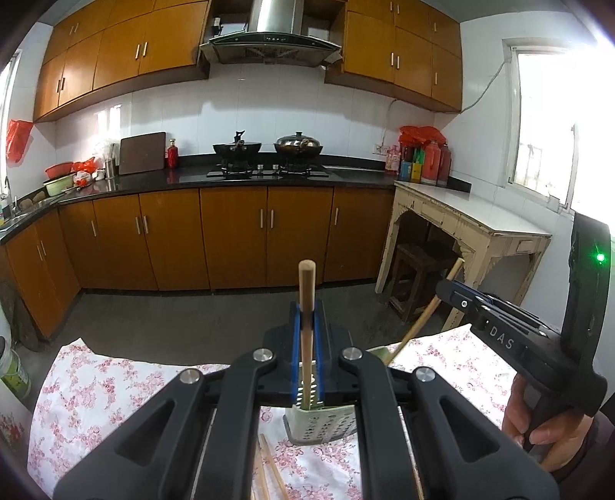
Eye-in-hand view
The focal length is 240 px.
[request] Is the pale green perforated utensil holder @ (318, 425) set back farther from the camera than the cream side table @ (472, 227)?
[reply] no
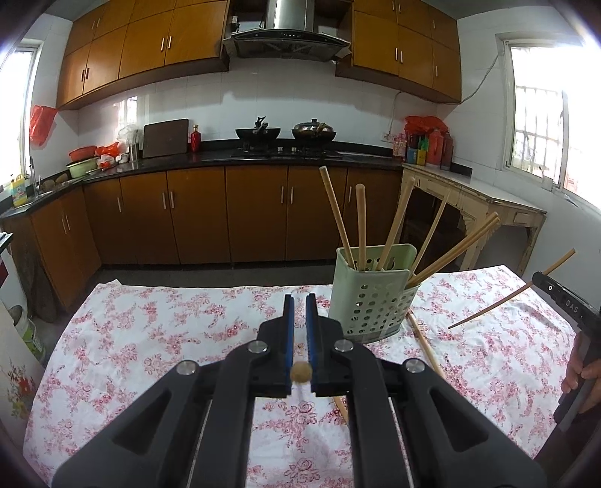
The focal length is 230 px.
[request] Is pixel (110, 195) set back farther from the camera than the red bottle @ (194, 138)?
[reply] no
